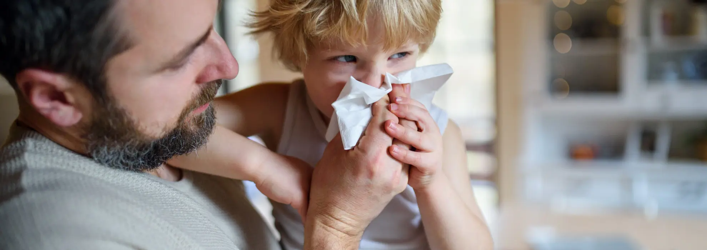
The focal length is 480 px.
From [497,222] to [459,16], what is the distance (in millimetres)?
2257

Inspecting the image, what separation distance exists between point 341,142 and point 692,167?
3.67m

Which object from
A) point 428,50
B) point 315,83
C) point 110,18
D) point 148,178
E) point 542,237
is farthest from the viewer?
point 542,237

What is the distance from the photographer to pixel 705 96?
337cm

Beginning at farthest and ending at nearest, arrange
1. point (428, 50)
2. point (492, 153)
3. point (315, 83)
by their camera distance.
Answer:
1. point (492, 153)
2. point (428, 50)
3. point (315, 83)

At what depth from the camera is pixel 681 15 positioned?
11.4 ft

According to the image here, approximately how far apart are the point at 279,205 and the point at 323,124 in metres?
0.20

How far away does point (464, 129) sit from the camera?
16.4 ft

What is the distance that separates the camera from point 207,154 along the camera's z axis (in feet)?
2.52

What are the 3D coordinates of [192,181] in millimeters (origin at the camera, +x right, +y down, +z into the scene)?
(-271, 96, 808)

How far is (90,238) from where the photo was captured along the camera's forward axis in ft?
1.79

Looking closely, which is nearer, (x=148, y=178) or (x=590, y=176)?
(x=148, y=178)

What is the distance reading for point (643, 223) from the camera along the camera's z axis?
2.96 meters

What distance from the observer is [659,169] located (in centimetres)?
353

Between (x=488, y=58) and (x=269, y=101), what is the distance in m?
4.00

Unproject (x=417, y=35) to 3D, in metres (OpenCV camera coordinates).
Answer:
(0.11, -0.15, 0.82)

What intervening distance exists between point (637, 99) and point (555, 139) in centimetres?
66

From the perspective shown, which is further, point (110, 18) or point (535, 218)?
point (535, 218)

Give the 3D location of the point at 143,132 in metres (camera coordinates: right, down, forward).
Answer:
(-0.29, 0.01, 0.65)

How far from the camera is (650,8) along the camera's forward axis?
3.44m

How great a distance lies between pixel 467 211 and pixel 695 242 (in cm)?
239

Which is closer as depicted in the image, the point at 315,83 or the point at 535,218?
the point at 315,83

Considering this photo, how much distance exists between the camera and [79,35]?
1.85 feet
